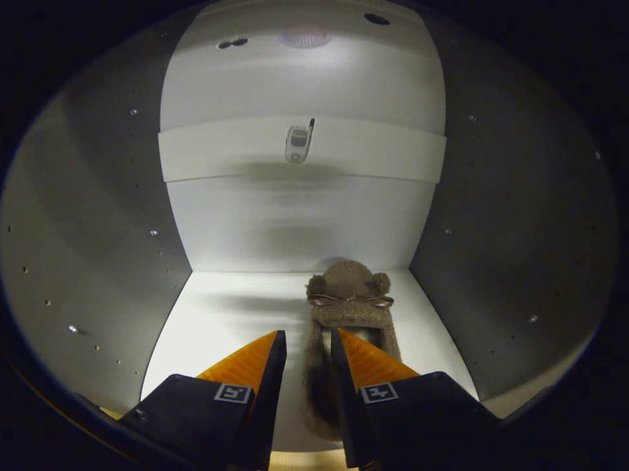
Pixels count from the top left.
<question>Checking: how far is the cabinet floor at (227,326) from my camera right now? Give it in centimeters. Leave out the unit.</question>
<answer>20.1</answer>
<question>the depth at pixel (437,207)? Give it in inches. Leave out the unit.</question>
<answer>9.4</answer>
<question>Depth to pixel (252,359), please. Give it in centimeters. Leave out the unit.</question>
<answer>9.6</answer>
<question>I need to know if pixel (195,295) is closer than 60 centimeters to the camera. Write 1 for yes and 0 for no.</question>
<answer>1</answer>
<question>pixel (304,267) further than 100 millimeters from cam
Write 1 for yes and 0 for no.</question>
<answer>1</answer>
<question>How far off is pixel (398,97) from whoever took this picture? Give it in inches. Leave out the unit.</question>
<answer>6.9</answer>
